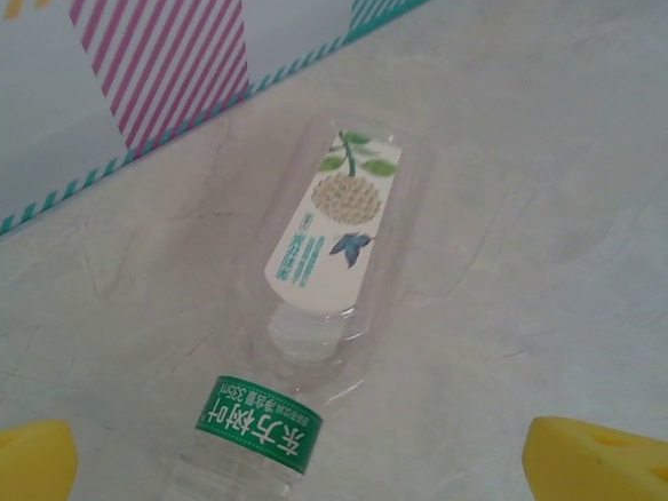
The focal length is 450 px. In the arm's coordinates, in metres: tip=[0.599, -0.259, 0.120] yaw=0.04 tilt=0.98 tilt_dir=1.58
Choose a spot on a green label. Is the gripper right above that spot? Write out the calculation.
Green label: at (247, 414)
Spot straight below the gripper: (293, 471)
Error right in the picture ≈ -0.013 m
Error up in the picture ≈ 0.016 m
Picture right, in the arm's axes = (cos(yaw), sin(yaw)) = (cos(0.04), sin(0.04)) = (0.999, 0.040)
Picture up, in the arm's axes = (-sin(yaw), cos(yaw)) = (-0.040, 0.999)
Move = error right × picture right + error up × picture up = -0.013 × (0.999, 0.040) + 0.016 × (-0.040, 0.999) = (-0.014, 0.015) m
Goal = tip + move = (0.599, -0.259) + (-0.014, 0.015) = (0.585, -0.244) m
Distance to move = √((-0.014)² + 0.015²) = 0.021 m
Lined up (within 0.02 m)? 0.021 ≥ 0.02, so no
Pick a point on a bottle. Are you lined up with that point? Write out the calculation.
Bottle: at (310, 301)
Spot straight below the gripper: (293, 471)
Error right in the picture ≈ 0.006 m
Error up in the picture ≈ 0.048 m
Picture right, in the arm's axes = (cos(yaw), sin(yaw)) = (cos(0.04), sin(0.04)) = (0.999, 0.040)
Picture up, in the arm's axes = (-sin(yaw), cos(yaw)) = (-0.040, 0.999)
Move = error right × picture right + error up × picture up = 0.006 × (0.999, 0.040) + 0.048 × (-0.040, 0.999) = (0.004, 0.048) m
Goal = tip + move = (0.599, -0.259) + (0.004, 0.048) = (0.603, -0.211) m
Distance to move = √(0.004² + 0.048²) = 0.048 m
Lined up (within 0.02 m)? 0.048 ≥ 0.02, so no
